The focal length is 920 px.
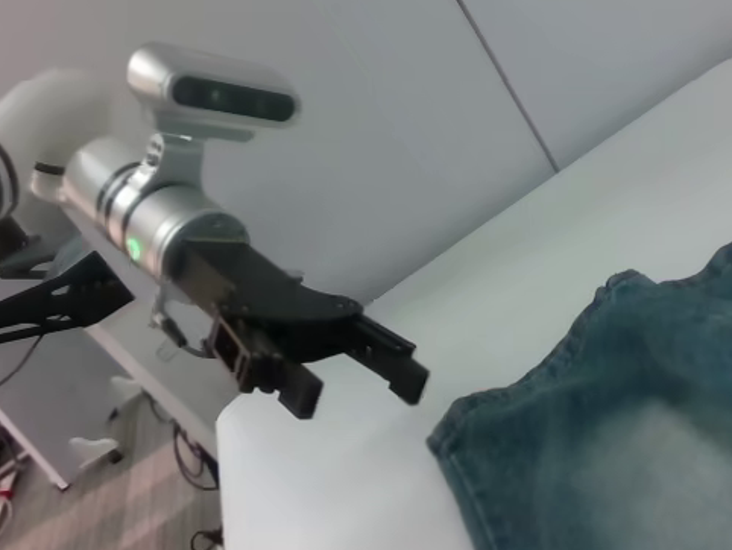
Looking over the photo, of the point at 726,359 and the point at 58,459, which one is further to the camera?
the point at 58,459

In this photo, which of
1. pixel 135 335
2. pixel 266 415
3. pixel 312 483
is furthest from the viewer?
pixel 135 335

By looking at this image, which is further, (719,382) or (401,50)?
(401,50)

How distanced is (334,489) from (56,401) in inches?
145.32

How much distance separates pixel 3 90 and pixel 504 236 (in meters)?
0.43

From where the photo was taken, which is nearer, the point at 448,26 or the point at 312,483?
the point at 312,483

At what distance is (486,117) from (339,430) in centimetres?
34.0

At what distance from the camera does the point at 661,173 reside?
72.2cm

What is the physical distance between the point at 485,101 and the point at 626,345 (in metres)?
0.39

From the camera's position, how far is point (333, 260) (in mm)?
864

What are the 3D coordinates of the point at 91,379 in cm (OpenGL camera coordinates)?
(-119.8, -45.5, -412.7)

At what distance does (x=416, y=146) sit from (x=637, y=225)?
24.8 cm

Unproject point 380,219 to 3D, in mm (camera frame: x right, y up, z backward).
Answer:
(13, 52, -861)

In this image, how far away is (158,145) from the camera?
1.915 ft

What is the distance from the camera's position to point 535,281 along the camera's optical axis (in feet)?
2.27

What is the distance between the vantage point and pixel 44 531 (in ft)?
11.31

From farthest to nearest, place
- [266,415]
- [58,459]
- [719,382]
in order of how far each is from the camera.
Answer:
[58,459] > [266,415] > [719,382]

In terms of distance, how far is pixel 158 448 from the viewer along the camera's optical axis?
11.355 ft

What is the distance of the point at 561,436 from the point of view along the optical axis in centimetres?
50.7

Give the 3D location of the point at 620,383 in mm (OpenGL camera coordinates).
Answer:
(141, -60, -505)

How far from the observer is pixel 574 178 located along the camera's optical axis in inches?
32.49

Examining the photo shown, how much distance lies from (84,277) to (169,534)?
3.808ft

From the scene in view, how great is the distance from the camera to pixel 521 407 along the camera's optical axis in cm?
54.1
